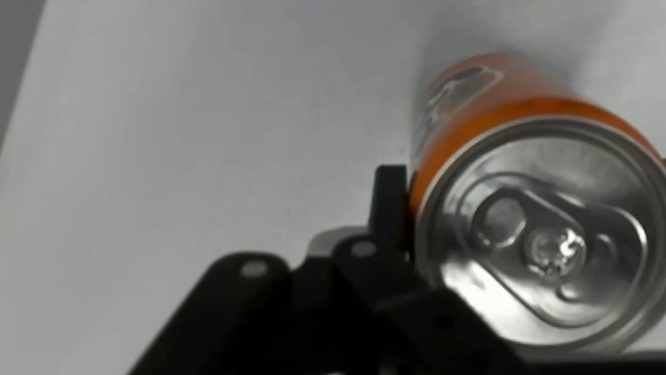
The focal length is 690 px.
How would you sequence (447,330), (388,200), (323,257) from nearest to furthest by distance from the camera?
(447,330)
(323,257)
(388,200)

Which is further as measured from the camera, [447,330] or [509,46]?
[509,46]

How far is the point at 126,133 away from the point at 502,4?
0.464 feet

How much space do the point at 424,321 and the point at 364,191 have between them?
0.532 ft

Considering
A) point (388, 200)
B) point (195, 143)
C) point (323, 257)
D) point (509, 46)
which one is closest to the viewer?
point (323, 257)

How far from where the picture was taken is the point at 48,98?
0.254 m

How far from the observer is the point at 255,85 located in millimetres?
246

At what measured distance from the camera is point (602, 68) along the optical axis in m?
0.232

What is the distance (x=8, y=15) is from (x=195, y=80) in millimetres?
63

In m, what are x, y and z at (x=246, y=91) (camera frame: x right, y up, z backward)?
(-0.030, 0.034, -0.247)

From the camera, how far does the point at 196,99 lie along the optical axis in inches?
9.83

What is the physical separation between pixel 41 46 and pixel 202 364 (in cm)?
18.7

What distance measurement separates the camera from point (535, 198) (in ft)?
0.459

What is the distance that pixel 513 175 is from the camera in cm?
14.0

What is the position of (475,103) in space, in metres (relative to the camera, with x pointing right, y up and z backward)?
(0.033, 0.019, -0.155)

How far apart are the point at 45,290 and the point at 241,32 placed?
0.418ft

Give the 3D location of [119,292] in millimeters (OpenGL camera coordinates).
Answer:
(-81, -39, -279)

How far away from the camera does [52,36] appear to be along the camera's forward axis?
24.6 cm

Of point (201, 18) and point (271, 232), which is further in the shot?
point (271, 232)

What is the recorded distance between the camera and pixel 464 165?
5.55 inches

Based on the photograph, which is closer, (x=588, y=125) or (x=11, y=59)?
(x=588, y=125)

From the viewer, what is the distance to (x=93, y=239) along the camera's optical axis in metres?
0.272

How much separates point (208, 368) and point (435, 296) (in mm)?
33
